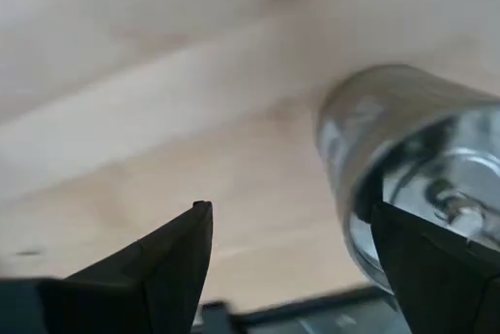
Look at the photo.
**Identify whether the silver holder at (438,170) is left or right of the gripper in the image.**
Right

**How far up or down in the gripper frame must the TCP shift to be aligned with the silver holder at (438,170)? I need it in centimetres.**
1.7 centimeters up

